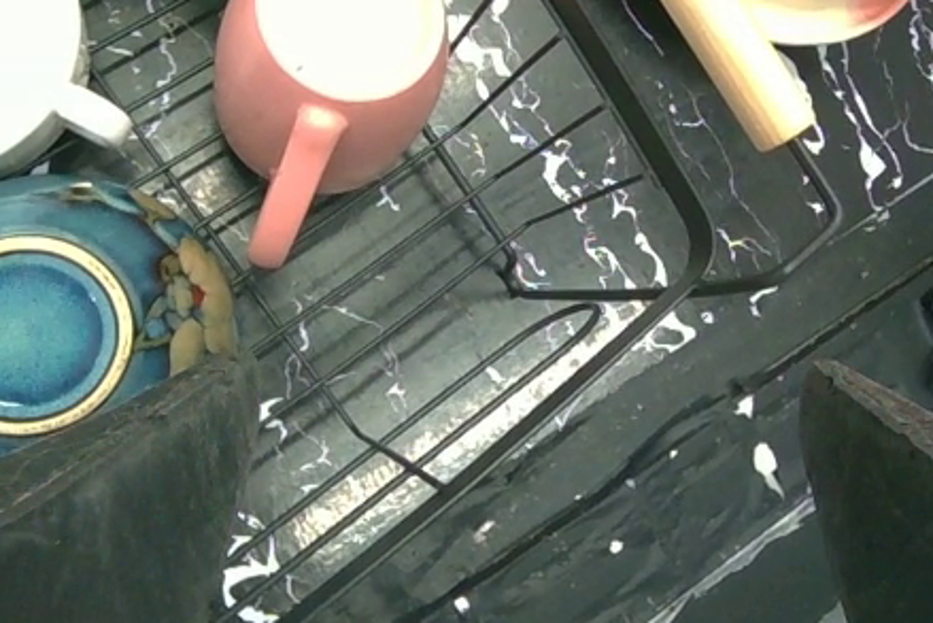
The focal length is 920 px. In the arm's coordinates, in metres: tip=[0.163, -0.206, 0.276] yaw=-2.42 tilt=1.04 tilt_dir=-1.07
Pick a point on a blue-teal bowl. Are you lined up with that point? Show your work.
Blue-teal bowl: pixel (52, 292)
Going straight down, the gripper lands at: (317, 379)
Offset right in the picture ≈ -0.092 m
Offset up in the picture ≈ 0.025 m
Picture right, in the arm's axes = (cos(yaw), sin(yaw)) = (cos(-2.42), sin(-2.42)) = (-0.751, -0.661)
Picture up, in the arm's axes = (-sin(yaw), cos(yaw)) = (0.661, -0.751)
Move = offset right × picture right + offset up × picture up = -0.092 × (-0.751, -0.661) + 0.025 × (0.661, -0.751) = (0.086, 0.042) m
Goal = tip + move = (0.163, -0.206) + (0.086, 0.042) = (0.249, -0.164) m
Distance to move = √(0.086² + 0.042²) = 0.096 m
Lined up (within 0.02 m)? 0.096 ≥ 0.02, so no
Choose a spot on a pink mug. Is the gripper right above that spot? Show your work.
Pink mug: pixel (334, 41)
Going straight down, the gripper lands at: (317, 379)
Offset right in the picture ≈ -0.014 m
Offset up in the picture ≈ 0.100 m
Picture right, in the arm's axes = (cos(yaw), sin(yaw)) = (cos(-2.42), sin(-2.42)) = (-0.751, -0.661)
Picture up, in the arm's axes = (-sin(yaw), cos(yaw)) = (0.661, -0.751)
Move = offset right × picture right + offset up × picture up = -0.014 × (-0.751, -0.661) + 0.100 × (0.661, -0.751) = (0.077, -0.066) m
Goal = tip + move = (0.163, -0.206) + (0.077, -0.066) = (0.240, -0.272) m
Distance to move = √(0.077² + (-0.066)²) = 0.101 m
Lined up (within 0.02 m)? 0.101 ≥ 0.02, so no
